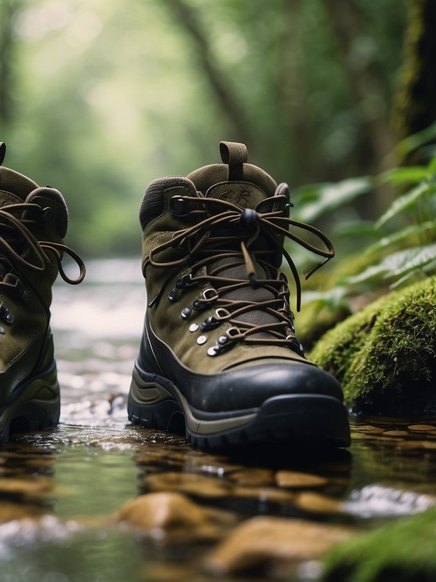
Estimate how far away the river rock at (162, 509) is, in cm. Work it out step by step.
Endpoints: (118, 514), (206, 515)
True size ≈ 4.8 cm
Size in pixels = √((206 − 118)² + (515 − 514)²) = 88 px
Focal length ≈ 1510 px
Depth = focal length × true size ÷ size in pixels = 1510 × 4.8 ÷ 88 = 82.4 cm
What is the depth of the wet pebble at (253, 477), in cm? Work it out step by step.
Endpoints: (228, 477), (273, 477)
True size ≈ 2.6 cm
Size in pixels = 273 − 228 = 45 px
Depth = focal length × true size ÷ size in pixels = 1510 × 2.6 ÷ 45 = 87.2 cm
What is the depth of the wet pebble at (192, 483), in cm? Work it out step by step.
Endpoints: (144, 479), (229, 490)
True size ≈ 4.9 cm
Size in pixels = √((229 − 144)² + (490 − 479)²) = 86 px
Depth = focal length × true size ÷ size in pixels = 1510 × 4.9 ÷ 86 = 86.0 cm
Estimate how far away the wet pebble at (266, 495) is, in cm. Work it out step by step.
Endpoints: (232, 492), (293, 496)
True size ≈ 3.5 cm
Size in pixels = √((293 − 232)² + (496 − 492)²) = 61 px
Depth = focal length × true size ÷ size in pixels = 1510 × 3.5 ÷ 61 = 86.6 cm
